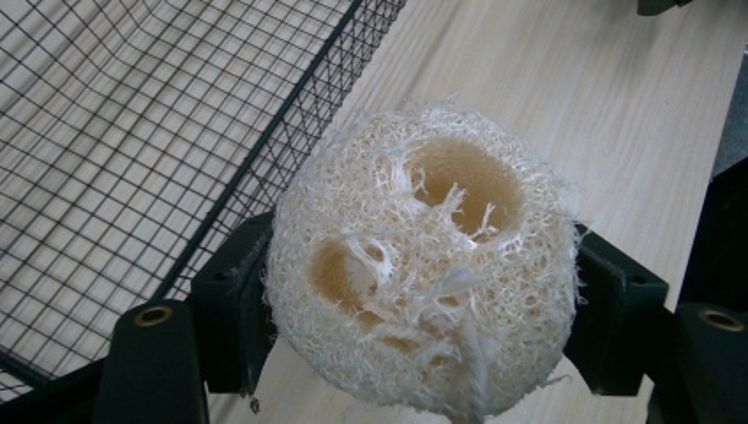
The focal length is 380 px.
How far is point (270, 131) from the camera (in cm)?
15.7
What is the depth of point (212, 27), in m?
0.259
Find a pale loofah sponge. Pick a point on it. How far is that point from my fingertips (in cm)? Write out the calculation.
Where the fingertips would meet: at (406, 237), depth: about 11.4 cm
Pale loofah sponge: at (422, 271), depth: about 6.0 cm
Forward = object depth - fingertip depth = 6.0 - 11.4 = -5.4 cm
Right of the fingertips: about -0.2 cm
Down from the fingertips: about 0.2 cm
Distance = sqrt(forward^2 + right^2 + down^2) = sqrt((-5.4)^2 + (-0.2)^2 + 0.2^2) = 5.4 cm
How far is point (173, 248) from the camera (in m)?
0.221
